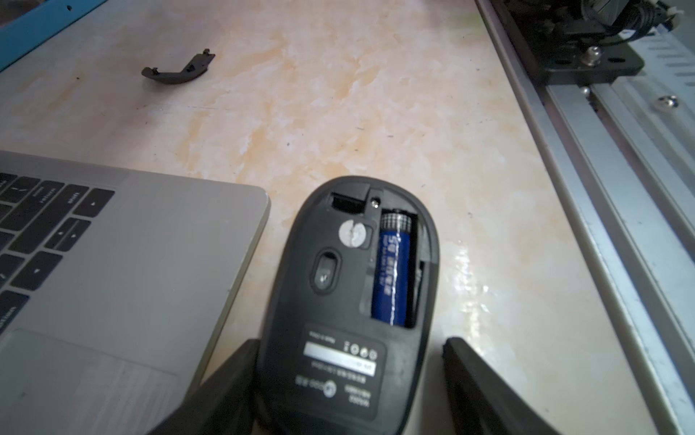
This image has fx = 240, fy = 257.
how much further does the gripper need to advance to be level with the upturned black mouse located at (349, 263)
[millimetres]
approx. 12 mm
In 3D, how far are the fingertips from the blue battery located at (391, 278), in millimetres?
approx. 32 mm
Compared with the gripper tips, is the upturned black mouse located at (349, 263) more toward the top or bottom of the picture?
top
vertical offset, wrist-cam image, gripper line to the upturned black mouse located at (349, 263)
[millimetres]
up: 31 mm
